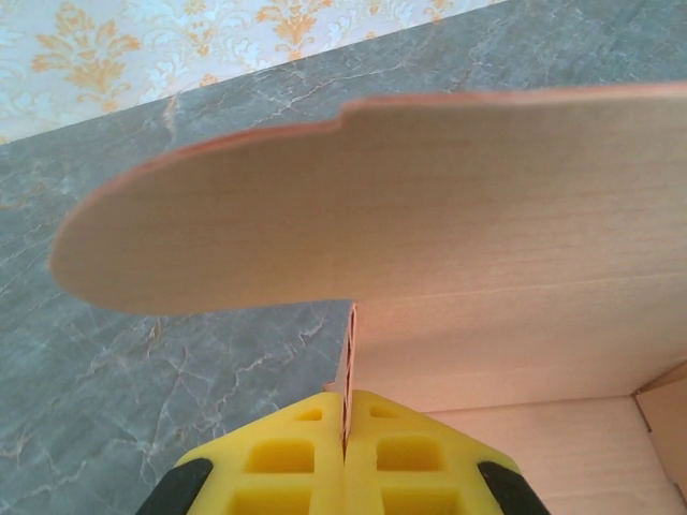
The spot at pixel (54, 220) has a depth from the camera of 23.2 cm.
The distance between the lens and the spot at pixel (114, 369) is 19.2 cm.
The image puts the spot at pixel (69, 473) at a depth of 16.8 cm.
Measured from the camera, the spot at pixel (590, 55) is 37.0 cm away.
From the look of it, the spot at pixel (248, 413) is 18.7 cm from the camera.
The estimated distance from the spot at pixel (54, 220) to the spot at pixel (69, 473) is 13.4 cm.
